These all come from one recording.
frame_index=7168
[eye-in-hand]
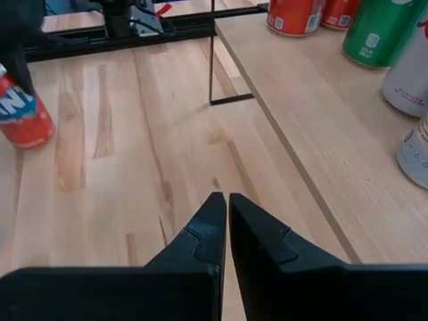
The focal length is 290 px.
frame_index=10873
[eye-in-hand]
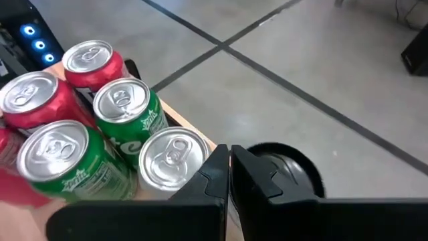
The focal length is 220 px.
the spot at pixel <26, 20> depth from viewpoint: 1498 millimeters
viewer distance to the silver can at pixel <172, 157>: 169 millimeters
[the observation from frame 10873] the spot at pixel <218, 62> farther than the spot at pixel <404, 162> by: 549 millimeters
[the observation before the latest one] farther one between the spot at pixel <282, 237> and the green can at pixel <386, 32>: the green can at pixel <386, 32>
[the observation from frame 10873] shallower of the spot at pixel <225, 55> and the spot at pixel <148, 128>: the spot at pixel <148, 128>
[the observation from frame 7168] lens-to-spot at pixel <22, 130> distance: 376 millimeters
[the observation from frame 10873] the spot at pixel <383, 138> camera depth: 1402 millimeters
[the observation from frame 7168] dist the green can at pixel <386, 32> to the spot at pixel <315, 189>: 182 millimeters
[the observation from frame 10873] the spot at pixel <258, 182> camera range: 68 millimeters
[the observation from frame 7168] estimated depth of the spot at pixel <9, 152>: 415 millimeters
